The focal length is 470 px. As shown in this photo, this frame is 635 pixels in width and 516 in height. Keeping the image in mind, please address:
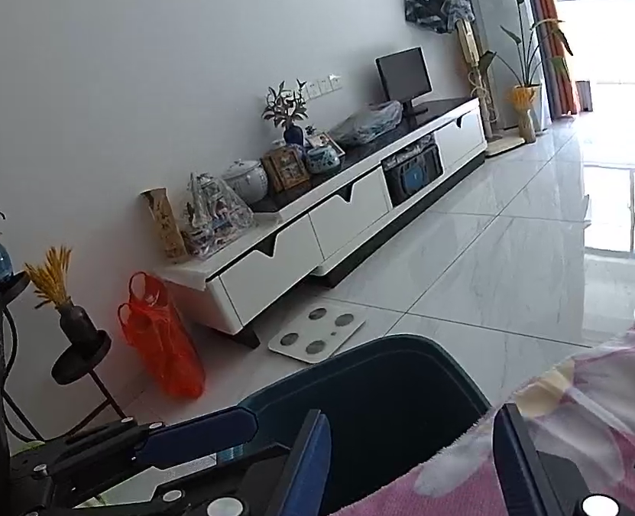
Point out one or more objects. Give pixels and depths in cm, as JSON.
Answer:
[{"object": "bin", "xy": [383, 389], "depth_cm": 39.2}, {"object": "white TV cabinet", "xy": [345, 228], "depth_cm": 195.4}, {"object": "orange bag", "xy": [162, 343], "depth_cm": 150.6}]

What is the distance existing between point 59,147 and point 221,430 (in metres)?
1.635

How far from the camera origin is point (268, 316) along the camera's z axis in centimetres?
189.0

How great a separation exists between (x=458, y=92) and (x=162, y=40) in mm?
2070

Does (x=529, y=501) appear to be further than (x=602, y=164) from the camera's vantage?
No

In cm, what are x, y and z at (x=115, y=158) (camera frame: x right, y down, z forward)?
(-76.2, -37.4, 160.7)

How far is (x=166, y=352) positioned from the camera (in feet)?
4.989

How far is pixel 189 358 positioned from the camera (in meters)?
1.594

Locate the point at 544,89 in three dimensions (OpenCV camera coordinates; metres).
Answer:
(1.562, -1.262, 2.941)

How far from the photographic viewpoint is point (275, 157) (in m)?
1.935

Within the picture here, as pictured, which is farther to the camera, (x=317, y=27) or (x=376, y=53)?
(x=376, y=53)

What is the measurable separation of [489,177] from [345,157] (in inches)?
35.73

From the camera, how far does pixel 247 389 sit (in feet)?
5.004

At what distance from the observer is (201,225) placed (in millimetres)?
1723

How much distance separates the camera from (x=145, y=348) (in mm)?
1501

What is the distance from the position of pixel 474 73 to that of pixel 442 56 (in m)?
0.260

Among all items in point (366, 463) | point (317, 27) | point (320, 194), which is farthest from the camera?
point (317, 27)

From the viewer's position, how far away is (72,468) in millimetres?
142
